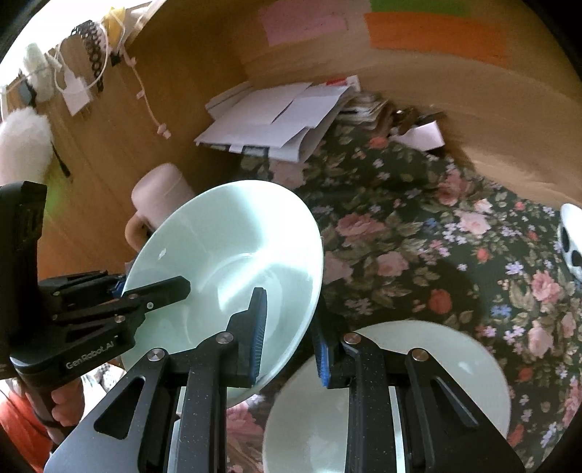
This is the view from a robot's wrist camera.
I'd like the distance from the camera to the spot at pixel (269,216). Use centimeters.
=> From the viewpoint of this photo, the spot at pixel (269,216) is 14.7 centimeters away.
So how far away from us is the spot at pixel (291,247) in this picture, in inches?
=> Looking through the camera, the spot at pixel (291,247) is about 5.4 inches away.
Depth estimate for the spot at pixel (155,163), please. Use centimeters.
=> The camera is separated from the spot at pixel (155,163) by 28.8 centimeters.
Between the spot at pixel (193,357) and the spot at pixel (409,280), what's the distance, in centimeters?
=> A string stretched from the spot at pixel (193,357) to the spot at pixel (409,280) would measure 21.3 centimeters.
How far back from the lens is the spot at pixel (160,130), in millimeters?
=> The range from the camera to the spot at pixel (160,130) is 271 millimeters.
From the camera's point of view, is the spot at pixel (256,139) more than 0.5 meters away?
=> no
